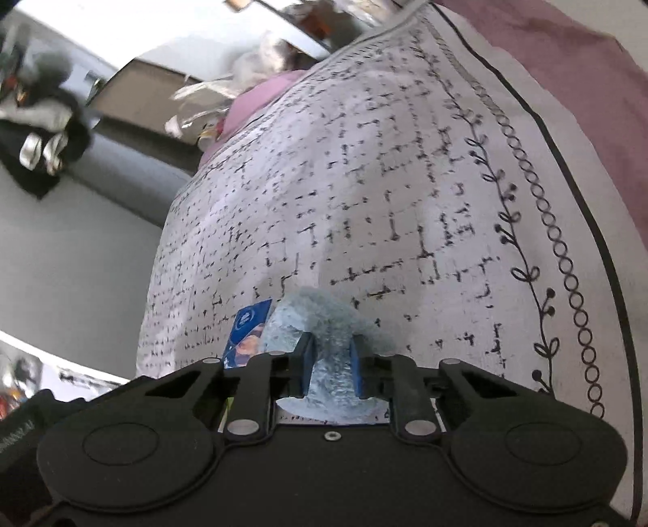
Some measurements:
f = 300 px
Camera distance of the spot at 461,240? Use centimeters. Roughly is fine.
I'd say 19 cm.
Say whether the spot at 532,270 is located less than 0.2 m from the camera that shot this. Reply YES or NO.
YES
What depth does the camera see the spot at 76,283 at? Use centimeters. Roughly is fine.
Roughly 109 cm from the viewpoint.
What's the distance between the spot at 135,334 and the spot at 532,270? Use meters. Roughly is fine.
roughly 1.65 m
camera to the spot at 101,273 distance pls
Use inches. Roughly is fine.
It's about 48 in away.
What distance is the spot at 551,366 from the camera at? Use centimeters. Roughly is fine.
Somewhere near 13 cm.
